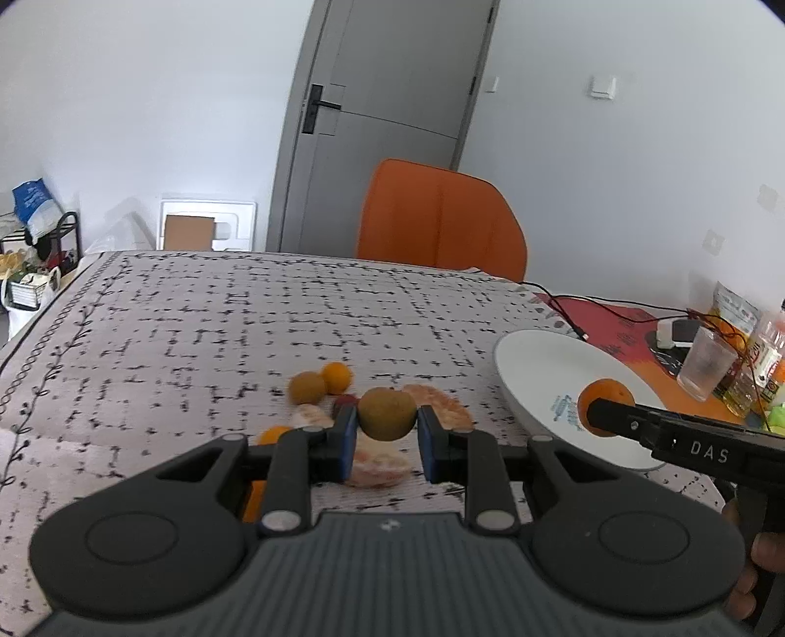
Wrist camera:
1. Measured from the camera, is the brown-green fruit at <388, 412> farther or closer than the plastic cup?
closer
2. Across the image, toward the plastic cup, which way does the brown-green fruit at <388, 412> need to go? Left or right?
right
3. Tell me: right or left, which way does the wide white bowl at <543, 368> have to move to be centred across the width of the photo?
left
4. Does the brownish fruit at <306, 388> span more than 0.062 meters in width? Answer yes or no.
No.
